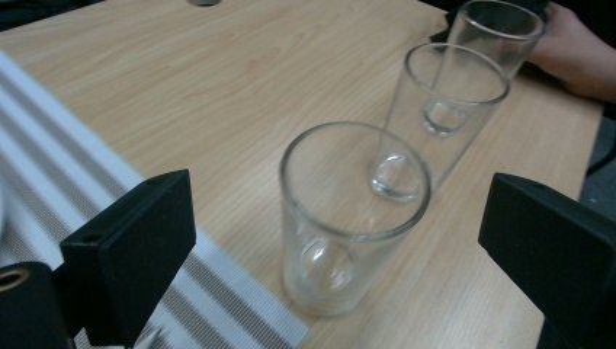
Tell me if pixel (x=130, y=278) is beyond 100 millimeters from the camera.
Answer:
No.
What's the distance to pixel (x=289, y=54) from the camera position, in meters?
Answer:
0.386 meters.
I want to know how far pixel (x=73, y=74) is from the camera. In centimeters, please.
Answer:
33.4 centimeters.
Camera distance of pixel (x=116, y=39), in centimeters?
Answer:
38.2 centimeters.
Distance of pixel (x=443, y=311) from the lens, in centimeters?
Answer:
20.8 centimeters.
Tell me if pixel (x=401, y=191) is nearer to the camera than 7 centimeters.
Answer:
No.
